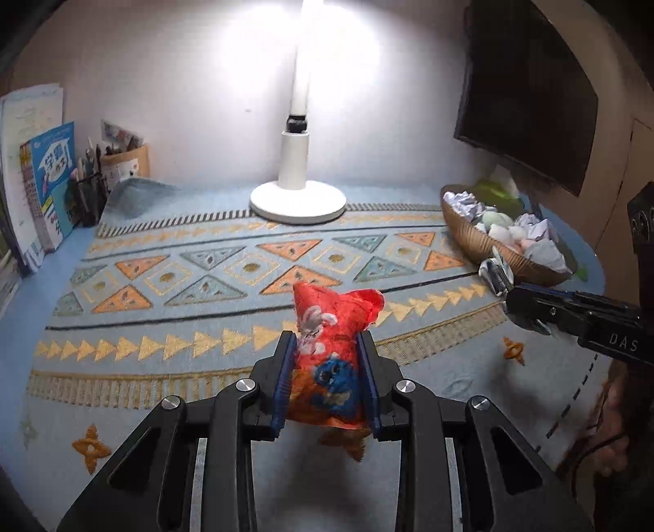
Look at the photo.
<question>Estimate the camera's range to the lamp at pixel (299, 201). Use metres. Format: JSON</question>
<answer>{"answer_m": 0.374}</answer>
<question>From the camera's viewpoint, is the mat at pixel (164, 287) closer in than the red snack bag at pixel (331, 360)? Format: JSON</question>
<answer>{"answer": false}</answer>
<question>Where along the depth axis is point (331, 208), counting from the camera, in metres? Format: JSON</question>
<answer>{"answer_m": 0.366}</answer>
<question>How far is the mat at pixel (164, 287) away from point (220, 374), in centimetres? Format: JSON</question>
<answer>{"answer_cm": 12.4}</answer>
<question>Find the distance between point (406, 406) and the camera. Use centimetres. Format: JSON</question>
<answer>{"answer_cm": 6.7}</answer>
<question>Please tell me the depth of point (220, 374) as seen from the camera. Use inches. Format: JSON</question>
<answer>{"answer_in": 6.5}</answer>
